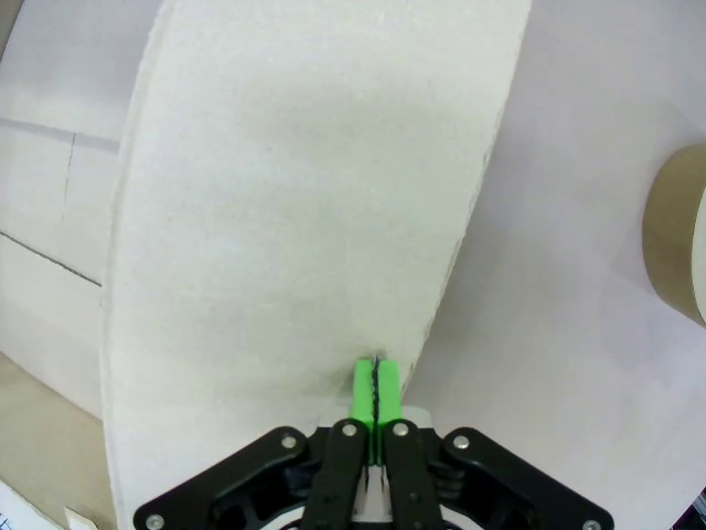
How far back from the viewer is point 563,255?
19.7 cm

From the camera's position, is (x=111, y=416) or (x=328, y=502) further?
(x=111, y=416)

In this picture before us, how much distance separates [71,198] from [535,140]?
292 mm

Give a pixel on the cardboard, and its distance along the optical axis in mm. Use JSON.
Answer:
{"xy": [298, 199], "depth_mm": 116}

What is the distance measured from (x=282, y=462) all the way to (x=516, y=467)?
0.06 metres

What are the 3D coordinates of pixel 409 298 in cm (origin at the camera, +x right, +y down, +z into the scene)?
(1.9, 0.8, 13.1)

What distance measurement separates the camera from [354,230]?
12.1cm

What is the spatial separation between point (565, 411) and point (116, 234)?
261 mm

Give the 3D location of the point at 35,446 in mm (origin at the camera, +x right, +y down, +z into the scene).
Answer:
(-242, 131, 207)

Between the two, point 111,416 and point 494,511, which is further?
point 111,416

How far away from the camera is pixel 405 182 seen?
118 mm

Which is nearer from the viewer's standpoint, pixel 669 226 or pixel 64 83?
pixel 669 226

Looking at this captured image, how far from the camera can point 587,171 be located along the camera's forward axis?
7.26 inches

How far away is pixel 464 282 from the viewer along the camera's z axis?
20.7 centimetres

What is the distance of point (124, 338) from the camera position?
0.404 ft

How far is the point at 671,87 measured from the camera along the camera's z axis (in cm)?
16.3

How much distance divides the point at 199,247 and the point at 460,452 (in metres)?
0.10

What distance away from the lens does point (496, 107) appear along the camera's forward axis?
112mm
